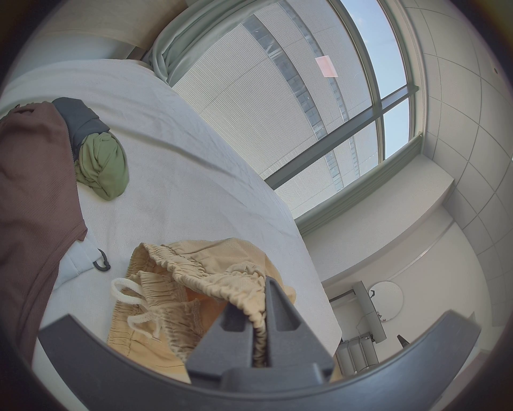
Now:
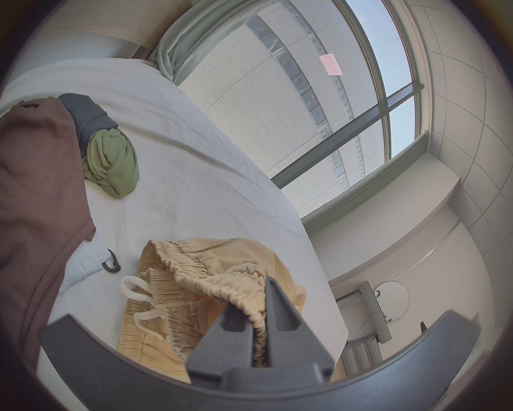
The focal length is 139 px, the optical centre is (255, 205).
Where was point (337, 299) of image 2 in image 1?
[331, 300]
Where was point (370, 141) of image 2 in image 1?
[365, 143]
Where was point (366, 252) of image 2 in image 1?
[359, 252]
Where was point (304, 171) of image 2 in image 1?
[298, 173]
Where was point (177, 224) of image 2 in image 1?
[166, 226]
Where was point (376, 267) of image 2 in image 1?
[370, 267]
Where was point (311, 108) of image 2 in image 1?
[307, 109]
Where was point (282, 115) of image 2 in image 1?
[275, 117]
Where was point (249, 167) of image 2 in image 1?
[242, 168]
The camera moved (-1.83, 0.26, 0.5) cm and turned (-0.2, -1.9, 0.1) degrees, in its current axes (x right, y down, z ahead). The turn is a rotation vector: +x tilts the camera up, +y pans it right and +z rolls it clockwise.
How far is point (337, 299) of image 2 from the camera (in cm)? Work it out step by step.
Match in image 1: (331, 300)
Lens distortion: too large to triangulate
Estimated depth ≈ 183.6 cm
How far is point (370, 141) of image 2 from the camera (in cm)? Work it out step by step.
Match in image 1: (365, 143)
Lens distortion: too large to triangulate
Estimated depth ≈ 129.6 cm
